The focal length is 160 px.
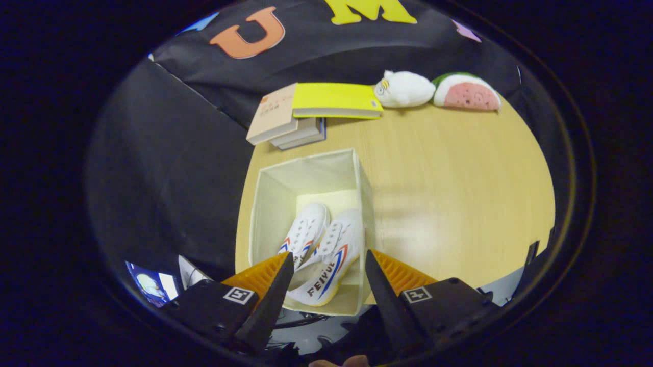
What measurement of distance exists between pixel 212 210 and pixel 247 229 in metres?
0.385

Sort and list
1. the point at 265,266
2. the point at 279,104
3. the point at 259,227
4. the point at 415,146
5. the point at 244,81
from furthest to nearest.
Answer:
1. the point at 244,81
2. the point at 279,104
3. the point at 415,146
4. the point at 259,227
5. the point at 265,266

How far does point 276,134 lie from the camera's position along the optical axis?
358 millimetres

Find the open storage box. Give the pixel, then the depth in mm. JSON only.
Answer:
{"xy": [265, 204], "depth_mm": 240}

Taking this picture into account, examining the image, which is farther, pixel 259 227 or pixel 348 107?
pixel 348 107

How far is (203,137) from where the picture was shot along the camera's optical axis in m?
0.526

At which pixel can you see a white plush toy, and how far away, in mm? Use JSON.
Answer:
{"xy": [403, 88], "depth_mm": 278}

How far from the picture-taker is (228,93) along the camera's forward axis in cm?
51.1

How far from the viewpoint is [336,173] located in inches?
9.84

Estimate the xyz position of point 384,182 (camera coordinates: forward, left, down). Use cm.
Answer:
(29.1, -9.8, -0.9)

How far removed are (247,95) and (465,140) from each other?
813mm

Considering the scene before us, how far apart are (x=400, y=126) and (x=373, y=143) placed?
3.32 inches

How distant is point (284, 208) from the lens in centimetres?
28.6

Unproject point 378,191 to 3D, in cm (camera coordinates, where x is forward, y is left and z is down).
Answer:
(28.9, -8.6, 0.9)

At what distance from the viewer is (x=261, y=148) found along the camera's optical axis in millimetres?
477

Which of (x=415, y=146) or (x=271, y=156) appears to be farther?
(x=271, y=156)

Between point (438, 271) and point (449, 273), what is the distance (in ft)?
0.082

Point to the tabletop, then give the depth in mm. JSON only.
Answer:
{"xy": [458, 193], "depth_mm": 226}

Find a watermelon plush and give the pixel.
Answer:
(467, 92)

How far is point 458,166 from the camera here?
0.795ft

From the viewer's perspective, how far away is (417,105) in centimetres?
33.1
